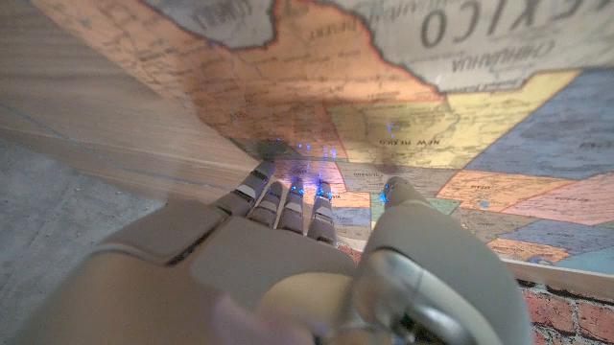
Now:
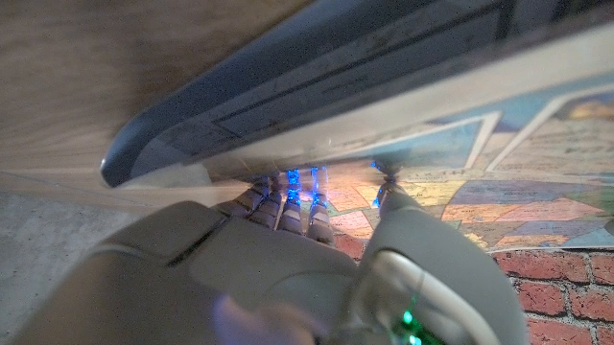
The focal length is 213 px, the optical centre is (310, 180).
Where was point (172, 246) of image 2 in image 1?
on the gripper
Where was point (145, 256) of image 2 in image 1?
on the gripper
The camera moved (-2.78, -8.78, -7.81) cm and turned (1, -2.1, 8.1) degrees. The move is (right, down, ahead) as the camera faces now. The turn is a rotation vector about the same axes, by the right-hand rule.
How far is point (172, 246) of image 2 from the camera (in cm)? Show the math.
Same point in image 1: it moves with the camera, so can't triangulate
Depth ≈ 6.5 cm
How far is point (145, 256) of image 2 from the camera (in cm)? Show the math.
Same point in image 1: it moves with the camera, so can't triangulate
Depth ≈ 6.1 cm
